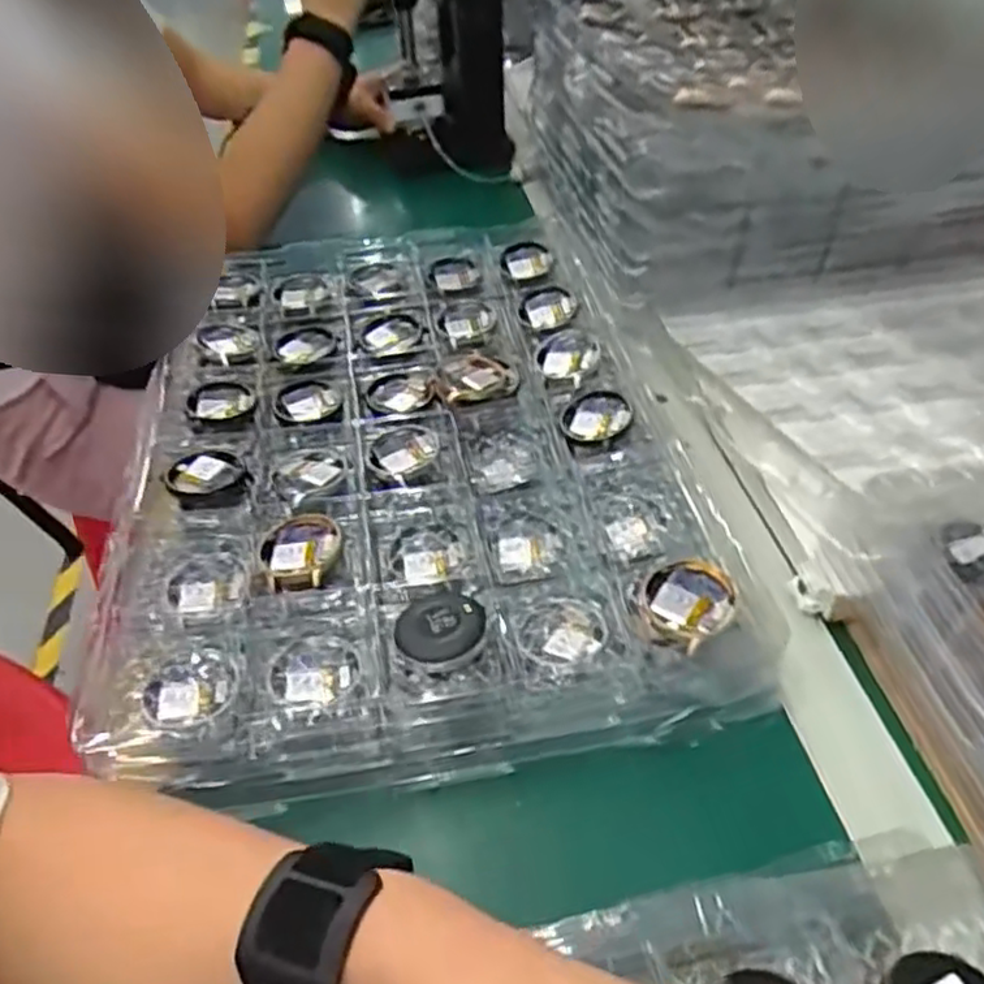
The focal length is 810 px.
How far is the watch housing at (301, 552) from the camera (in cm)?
41.8
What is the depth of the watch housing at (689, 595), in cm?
37.5
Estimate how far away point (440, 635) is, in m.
0.366
